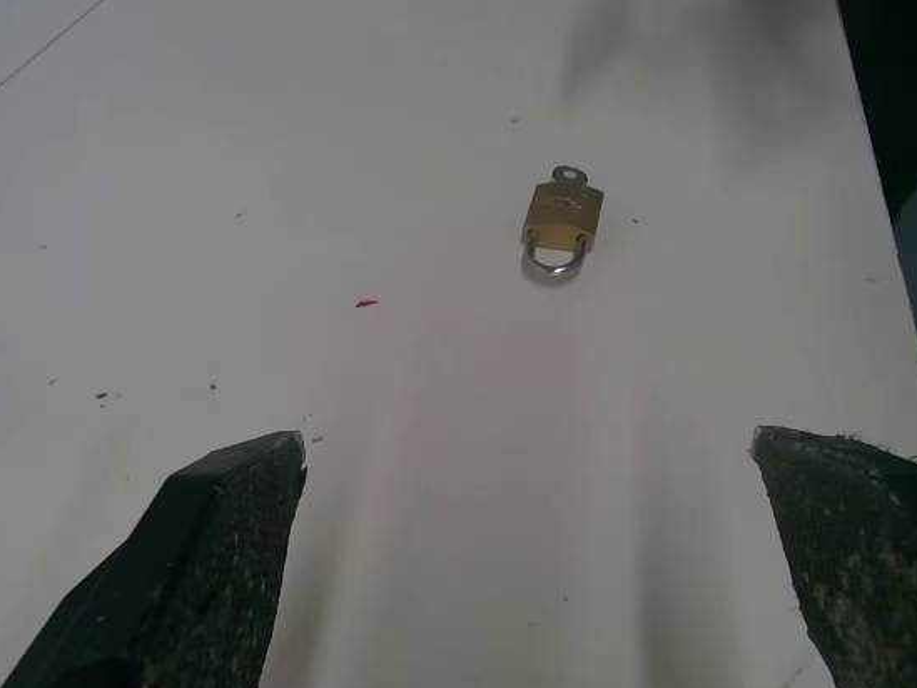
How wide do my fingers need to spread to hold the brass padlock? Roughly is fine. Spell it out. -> twenty-two millimetres
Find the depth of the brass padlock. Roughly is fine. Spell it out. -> two hundred one millimetres
